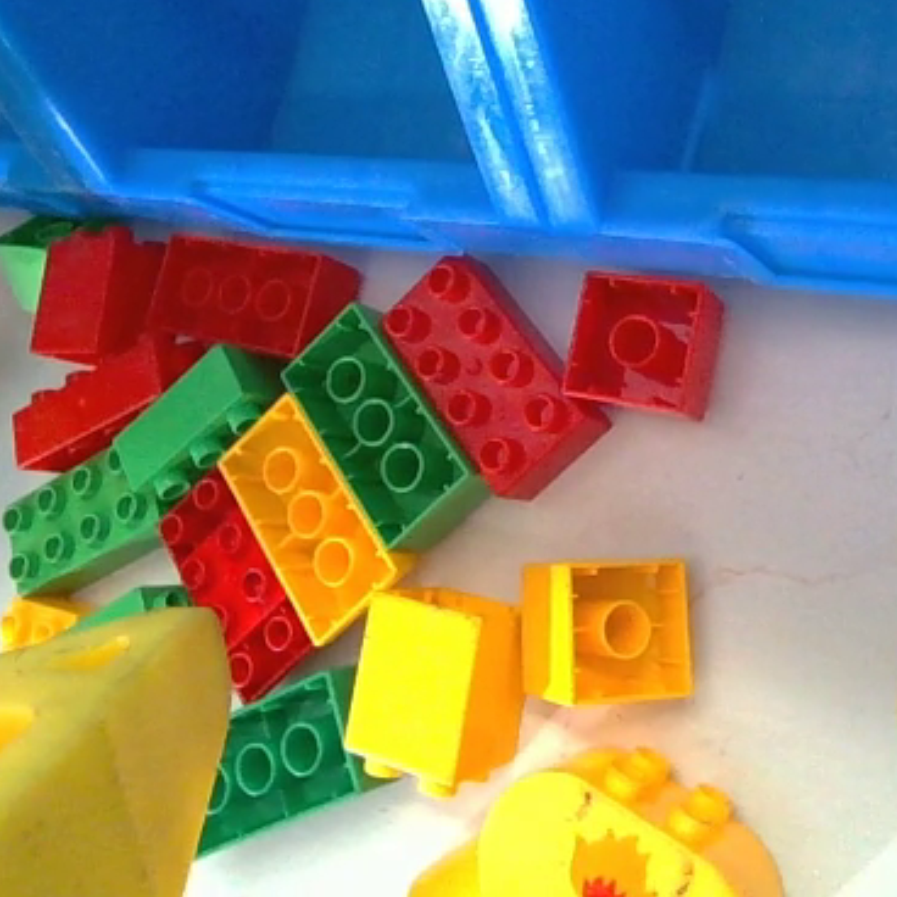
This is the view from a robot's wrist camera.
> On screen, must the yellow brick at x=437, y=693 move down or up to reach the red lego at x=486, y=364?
up
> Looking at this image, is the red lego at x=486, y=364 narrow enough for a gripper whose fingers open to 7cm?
yep
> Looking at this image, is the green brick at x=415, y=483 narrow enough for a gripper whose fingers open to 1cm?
nope
